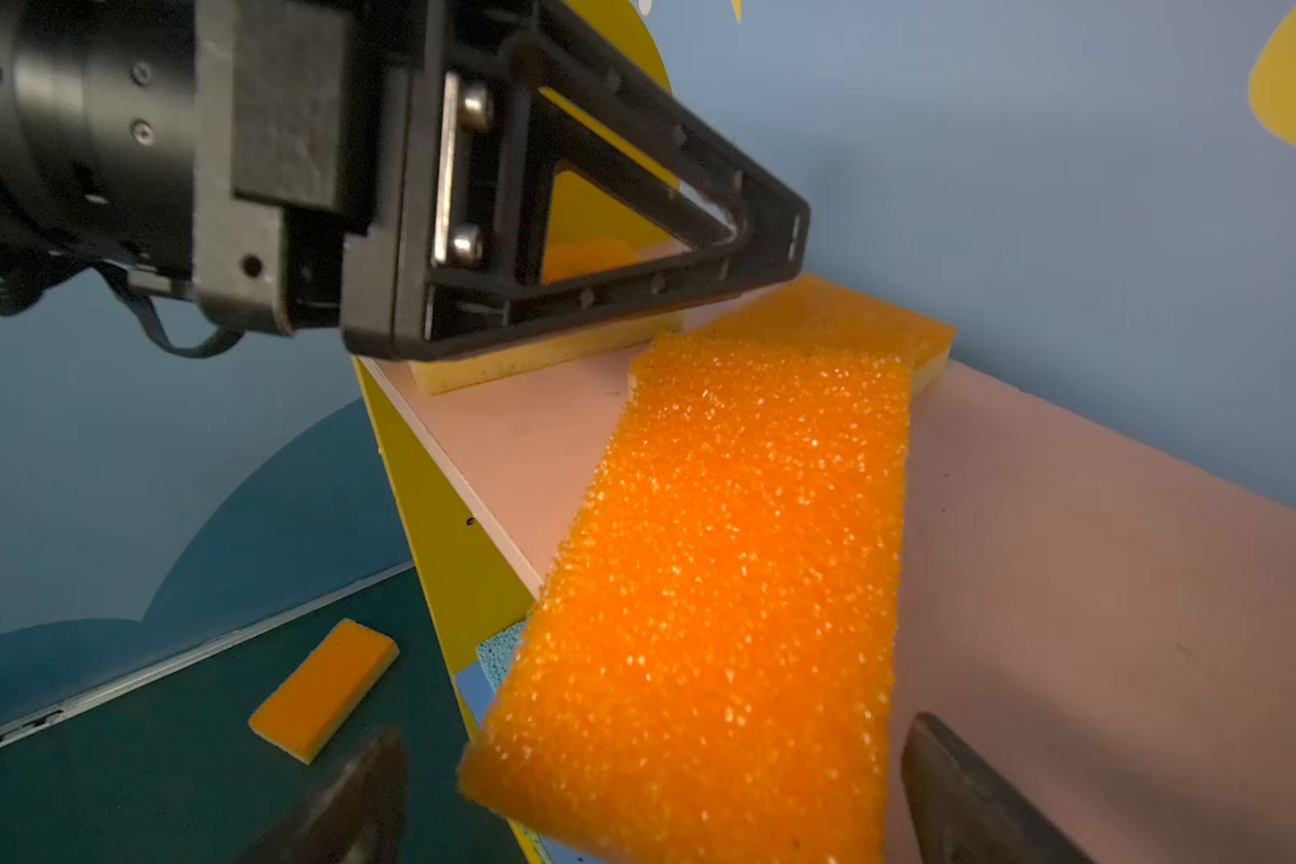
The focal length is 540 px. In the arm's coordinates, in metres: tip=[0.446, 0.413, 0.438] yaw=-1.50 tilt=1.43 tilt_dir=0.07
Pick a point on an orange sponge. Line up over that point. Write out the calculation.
Orange sponge: at (679, 741)
Going straight down, the gripper lands at: (639, 748)
Gap right in the image ~ 0.007 m
Gap up in the image ~ -0.002 m
Image right, in the arm's axes = (cos(yaw), sin(yaw)) = (cos(-1.50), sin(-1.50)) = (0.071, -0.997)
Image up, in the arm's axes = (-sin(yaw), cos(yaw)) = (0.997, 0.071)
Move = gap right * image right + gap up * image up = 0.007 * (0.071, -0.997) + (-0.002) * (0.997, 0.071) = (-0.001, -0.007) m
New position = tip + move = (0.446, 0.413) + (-0.001, -0.007) = (0.445, 0.406) m
Length of the move = sqrt((-0.001)**2 + (-0.007)**2) = 0.007 m
Lined up before the move (within 0.02 m)? 0.007 < 0.02, so yes
